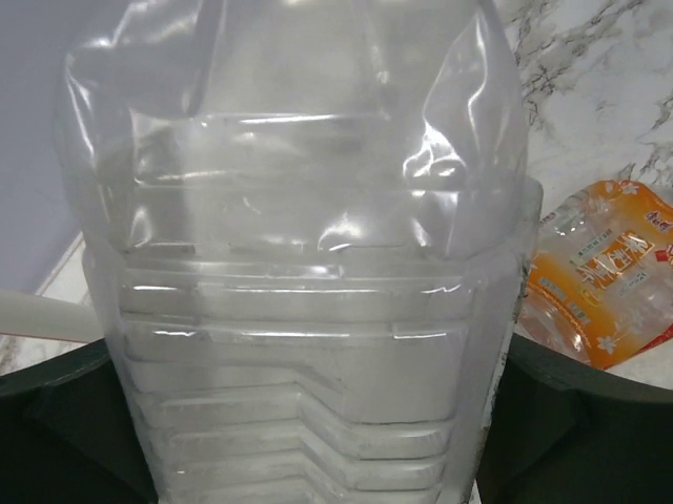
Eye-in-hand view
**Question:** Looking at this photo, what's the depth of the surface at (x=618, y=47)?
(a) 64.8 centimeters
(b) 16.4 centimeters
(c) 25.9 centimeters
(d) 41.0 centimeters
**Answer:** d

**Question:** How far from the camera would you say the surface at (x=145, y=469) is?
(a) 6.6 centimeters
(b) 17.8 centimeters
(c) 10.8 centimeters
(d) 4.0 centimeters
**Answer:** c

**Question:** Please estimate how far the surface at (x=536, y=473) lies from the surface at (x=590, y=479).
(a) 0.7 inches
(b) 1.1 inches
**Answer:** a

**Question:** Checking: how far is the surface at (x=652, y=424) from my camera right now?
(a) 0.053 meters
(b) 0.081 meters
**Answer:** a

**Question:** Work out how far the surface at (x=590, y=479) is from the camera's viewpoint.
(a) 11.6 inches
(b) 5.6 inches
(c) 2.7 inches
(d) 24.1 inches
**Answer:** c

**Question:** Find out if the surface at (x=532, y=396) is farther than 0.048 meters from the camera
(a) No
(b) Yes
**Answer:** b

